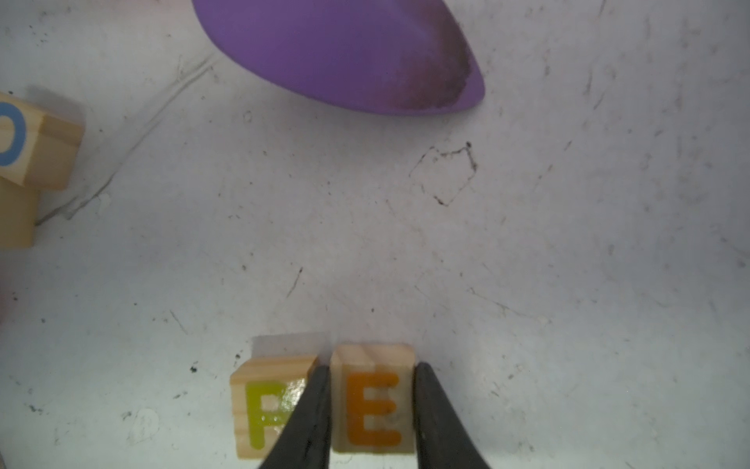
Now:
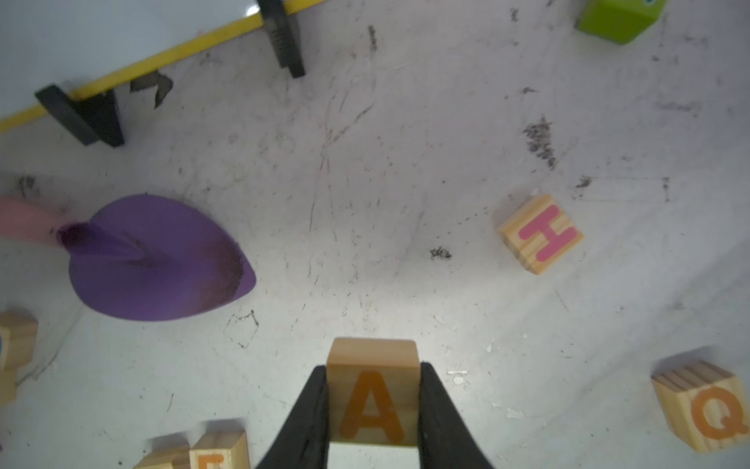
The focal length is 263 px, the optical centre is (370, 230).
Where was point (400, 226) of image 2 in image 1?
out of view
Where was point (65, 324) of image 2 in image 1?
[130, 135]
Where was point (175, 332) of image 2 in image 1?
[322, 167]
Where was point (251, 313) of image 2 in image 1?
[466, 148]
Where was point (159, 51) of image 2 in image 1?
out of view
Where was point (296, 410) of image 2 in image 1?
on the gripper
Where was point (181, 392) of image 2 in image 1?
[317, 268]
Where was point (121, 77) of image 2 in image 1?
out of view
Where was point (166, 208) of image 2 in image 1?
out of view
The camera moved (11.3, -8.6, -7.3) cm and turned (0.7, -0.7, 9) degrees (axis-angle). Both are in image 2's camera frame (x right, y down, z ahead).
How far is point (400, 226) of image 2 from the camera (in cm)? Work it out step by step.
In image 1: out of view, so can't triangulate
Estimated depth ~ 16.3 cm
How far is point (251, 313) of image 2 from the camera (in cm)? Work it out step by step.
In image 1: (466, 148)
Lens distortion: small
With the camera's turn undone = (466, 148) rotated by (-0.7, 0.7, -9) degrees = (455, 137)
Parallax in x = 455 - 251 = 204 px
Pixels from centre = 455 - 370 = 85 px
Depth = (focal length * move right - pixels from centre * move ahead) / parallax = (263 * 11.3 - 85 * (-7.3)) / 204 = (2971.9 - (-620.5)) / 204 = 3592.4 / 204 = 17.6 cm
